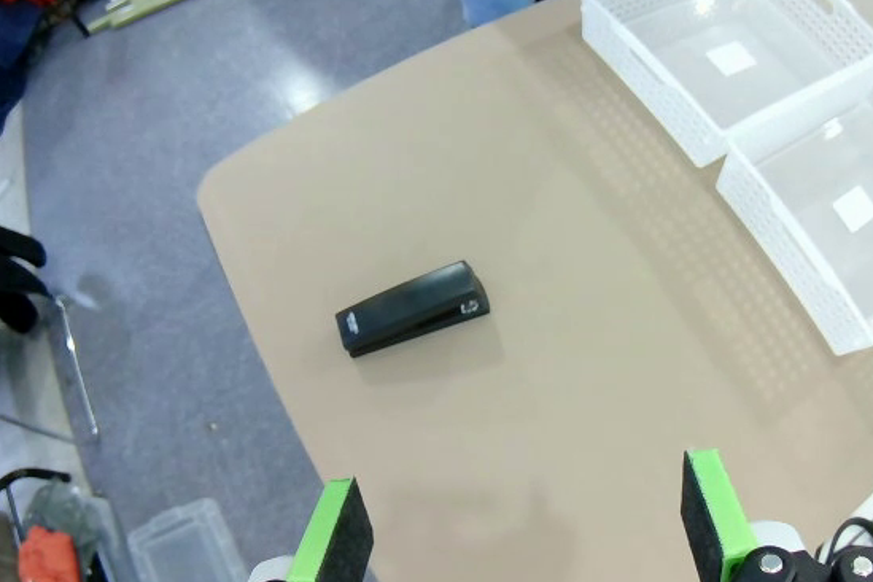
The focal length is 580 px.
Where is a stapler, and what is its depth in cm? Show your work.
Location: (414, 310)
Edges: (339, 332), (481, 284)
Apparent size = √((481 − 339)² + (332 − 284)²) = 150 px
True size ≈ 11.5 cm
Distance = focal length × true size ÷ apparent size = 580 × 11.5 ÷ 150 = 44.5 cm
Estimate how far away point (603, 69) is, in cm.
54.3
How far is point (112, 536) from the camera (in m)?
1.235
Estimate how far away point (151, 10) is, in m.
1.862
